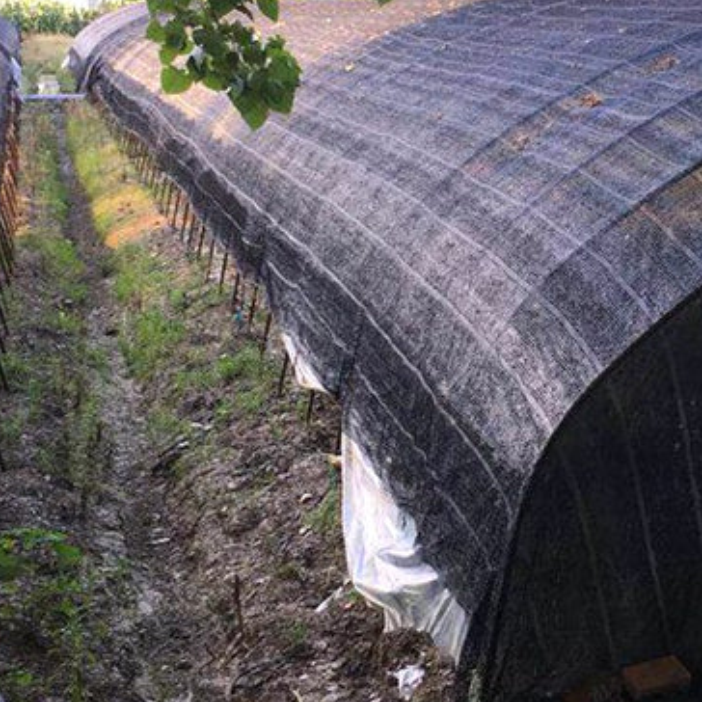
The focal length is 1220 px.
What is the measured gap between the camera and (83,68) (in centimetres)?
3001

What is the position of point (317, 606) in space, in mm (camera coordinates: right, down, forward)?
(-178, 1440, 7082)

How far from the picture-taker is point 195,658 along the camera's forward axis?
7.02 m

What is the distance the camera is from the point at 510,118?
767 centimetres

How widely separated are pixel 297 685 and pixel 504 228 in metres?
2.58

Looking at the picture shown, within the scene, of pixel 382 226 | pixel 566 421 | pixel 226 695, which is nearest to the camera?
pixel 566 421

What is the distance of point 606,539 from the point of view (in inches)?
203

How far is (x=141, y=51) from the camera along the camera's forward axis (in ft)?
77.1

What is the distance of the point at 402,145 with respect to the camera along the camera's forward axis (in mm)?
8670

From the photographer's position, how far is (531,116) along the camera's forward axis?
747 cm

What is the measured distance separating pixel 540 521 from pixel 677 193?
64.2 inches

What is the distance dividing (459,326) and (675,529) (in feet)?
5.24

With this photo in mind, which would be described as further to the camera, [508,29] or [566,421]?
[508,29]

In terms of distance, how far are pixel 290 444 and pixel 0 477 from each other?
2.00 meters

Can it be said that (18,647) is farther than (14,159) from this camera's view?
No

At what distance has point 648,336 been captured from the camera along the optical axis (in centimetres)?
491

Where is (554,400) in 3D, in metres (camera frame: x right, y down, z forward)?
(0.85, 0.21, 5.10)

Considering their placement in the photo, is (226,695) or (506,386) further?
(226,695)

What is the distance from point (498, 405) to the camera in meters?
5.51

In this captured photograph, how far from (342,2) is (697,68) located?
57.4 ft

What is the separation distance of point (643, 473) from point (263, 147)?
22.6 feet

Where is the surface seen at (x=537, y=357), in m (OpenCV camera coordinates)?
(0.83, 0.03, 5.39)

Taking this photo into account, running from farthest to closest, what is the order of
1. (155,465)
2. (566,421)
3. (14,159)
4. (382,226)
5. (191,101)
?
1. (14,159)
2. (191,101)
3. (155,465)
4. (382,226)
5. (566,421)
